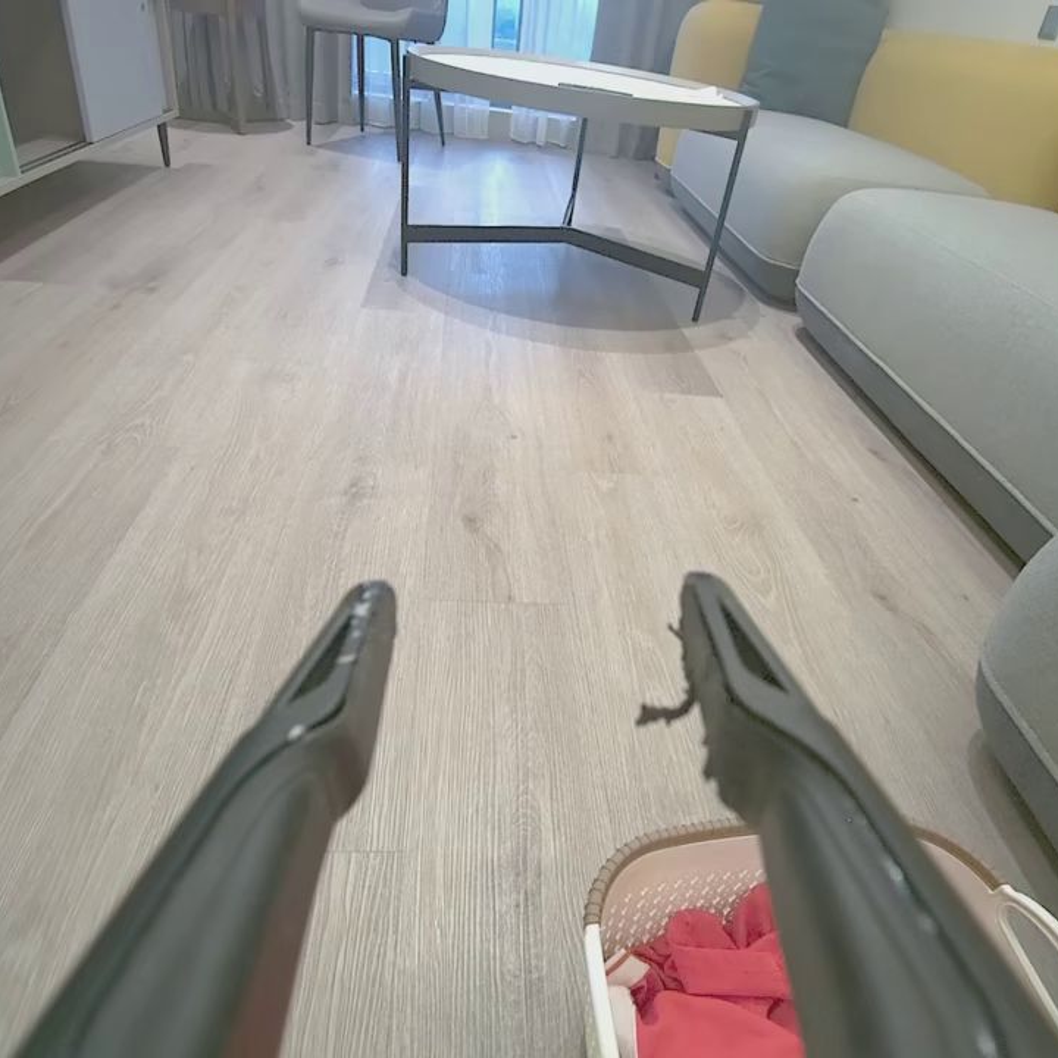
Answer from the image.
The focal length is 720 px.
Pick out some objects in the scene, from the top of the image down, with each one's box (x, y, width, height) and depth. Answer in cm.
gray curtain: [170, 0, 187, 123]; 299.3 cm
round coffee table: [397, 46, 361, 274]; 147.3 cm
red cloth: [632, 885, 170, 173]; 47.2 cm

